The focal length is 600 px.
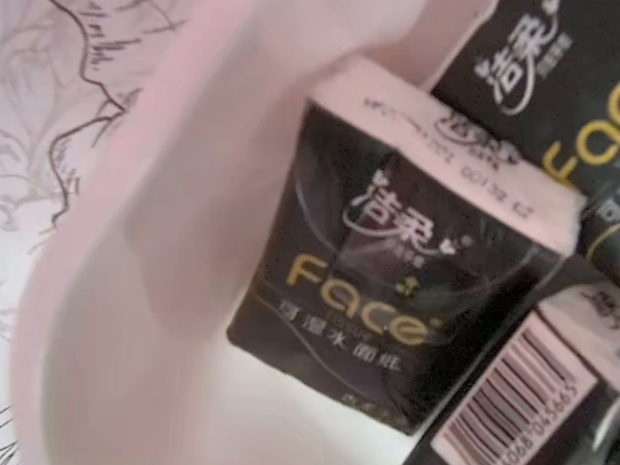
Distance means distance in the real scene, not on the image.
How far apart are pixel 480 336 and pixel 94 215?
0.193ft

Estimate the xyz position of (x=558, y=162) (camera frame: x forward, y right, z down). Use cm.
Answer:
(9.8, 4.3, -1.2)

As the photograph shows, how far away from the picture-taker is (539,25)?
9.4cm

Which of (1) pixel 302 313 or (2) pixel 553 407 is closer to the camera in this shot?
(2) pixel 553 407

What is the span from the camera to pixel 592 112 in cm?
9.4

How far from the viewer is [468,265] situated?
0.301 feet

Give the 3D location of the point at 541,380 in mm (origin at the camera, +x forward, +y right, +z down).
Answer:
(88, 36, 22)

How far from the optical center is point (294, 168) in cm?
9.7

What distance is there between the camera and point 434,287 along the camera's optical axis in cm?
9.6

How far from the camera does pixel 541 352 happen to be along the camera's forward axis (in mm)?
88

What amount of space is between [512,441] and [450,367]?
17mm

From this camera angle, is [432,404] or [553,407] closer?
[553,407]

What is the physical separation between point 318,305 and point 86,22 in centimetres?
8.6

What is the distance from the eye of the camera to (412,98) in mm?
99

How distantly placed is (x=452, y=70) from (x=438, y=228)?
28 millimetres

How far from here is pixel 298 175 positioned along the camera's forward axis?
97 millimetres

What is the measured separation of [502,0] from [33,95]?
0.114 meters

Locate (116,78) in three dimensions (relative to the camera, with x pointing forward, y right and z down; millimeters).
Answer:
(154, -40, -32)

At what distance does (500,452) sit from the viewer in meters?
0.093

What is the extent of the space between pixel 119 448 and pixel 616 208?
0.092m
